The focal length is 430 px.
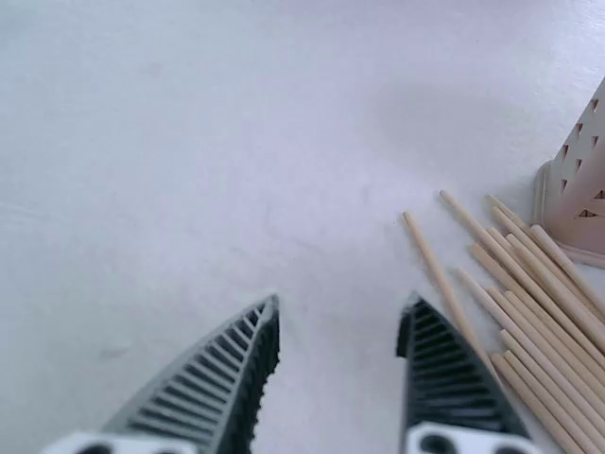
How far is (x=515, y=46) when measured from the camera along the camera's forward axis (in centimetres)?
29.4

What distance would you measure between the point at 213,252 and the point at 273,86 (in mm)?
123

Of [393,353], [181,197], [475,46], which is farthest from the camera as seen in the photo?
[475,46]

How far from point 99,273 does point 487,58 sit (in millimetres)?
275

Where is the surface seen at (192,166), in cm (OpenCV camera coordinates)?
(-5.9, -3.2, 25.2)

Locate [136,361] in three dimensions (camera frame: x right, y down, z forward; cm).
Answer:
(-7.2, 6.5, 19.9)

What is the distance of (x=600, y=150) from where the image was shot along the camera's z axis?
0.581 ft

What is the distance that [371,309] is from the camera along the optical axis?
20.8cm

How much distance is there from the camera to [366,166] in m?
0.249

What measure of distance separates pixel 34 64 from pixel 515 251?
0.326 meters

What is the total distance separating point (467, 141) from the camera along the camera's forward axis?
0.256 m

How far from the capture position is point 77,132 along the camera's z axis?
266mm

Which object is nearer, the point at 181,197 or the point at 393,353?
the point at 393,353

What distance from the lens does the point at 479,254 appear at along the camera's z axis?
0.220m

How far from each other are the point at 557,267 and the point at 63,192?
26.6 centimetres

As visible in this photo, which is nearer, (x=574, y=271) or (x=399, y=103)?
(x=574, y=271)

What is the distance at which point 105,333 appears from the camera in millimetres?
206

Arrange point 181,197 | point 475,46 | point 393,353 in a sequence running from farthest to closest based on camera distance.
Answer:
point 475,46
point 181,197
point 393,353

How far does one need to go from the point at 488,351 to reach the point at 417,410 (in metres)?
0.126

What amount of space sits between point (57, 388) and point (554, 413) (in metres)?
0.217

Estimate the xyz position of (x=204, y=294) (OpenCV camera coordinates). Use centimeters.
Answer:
(-4.4, 3.6, 21.4)

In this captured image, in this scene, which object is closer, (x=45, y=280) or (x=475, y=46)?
(x=45, y=280)

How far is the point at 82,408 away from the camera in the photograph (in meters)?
0.190
